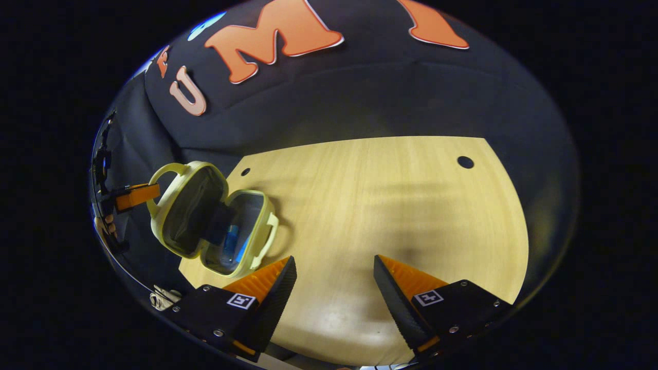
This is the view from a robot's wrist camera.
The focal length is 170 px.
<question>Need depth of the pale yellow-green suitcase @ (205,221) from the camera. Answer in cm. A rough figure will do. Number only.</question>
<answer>39</answer>
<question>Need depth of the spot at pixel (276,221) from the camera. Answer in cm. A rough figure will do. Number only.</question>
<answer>40</answer>
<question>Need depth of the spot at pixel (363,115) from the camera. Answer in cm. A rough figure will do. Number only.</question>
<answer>44</answer>
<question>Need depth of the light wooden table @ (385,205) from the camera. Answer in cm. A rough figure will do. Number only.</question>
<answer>37</answer>
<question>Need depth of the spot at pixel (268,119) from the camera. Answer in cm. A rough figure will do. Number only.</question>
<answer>50</answer>
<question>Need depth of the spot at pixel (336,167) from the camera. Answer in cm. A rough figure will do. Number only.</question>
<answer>51</answer>
